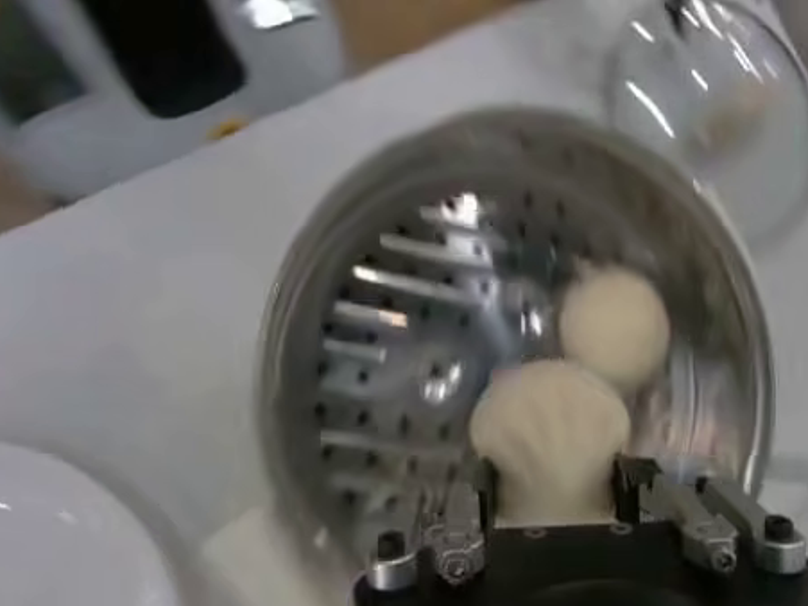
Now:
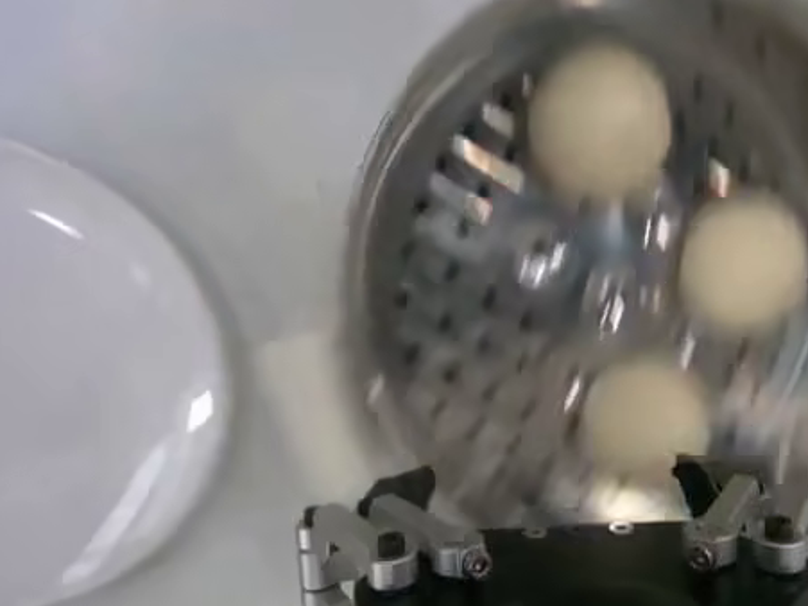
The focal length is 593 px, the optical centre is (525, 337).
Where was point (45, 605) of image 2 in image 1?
out of view
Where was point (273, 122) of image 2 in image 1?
[157, 326]
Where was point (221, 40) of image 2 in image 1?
[88, 270]
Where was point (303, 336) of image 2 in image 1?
[243, 516]
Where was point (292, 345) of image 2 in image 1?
[234, 521]
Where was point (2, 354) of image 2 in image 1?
out of view
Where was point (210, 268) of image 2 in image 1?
[132, 477]
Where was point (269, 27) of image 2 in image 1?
[131, 246]
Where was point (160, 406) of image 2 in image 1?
out of view
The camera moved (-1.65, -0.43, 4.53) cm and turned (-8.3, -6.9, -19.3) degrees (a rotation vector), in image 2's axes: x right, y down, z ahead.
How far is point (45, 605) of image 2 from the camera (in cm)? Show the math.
In image 1: out of view, so can't triangulate
Depth ~ 42.6 cm
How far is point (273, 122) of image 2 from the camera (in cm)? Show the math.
In image 1: (157, 326)
Lens distortion: small
Corrected for the turn = (157, 326) rotated by (8.3, 6.9, 19.3) degrees = (277, 138)
Shift in y = 138 - 122 = 16 px
Pixels from centre = 138 - 337 = -199 px
Depth = (focal length * move down - pixels from centre * move ahead) / shift = (593 * (-0.43) - (-199) * 4.53) / 16 = (-254.99 - (-901.47)) / 16 = 646.48 / 16 = 40.4 cm
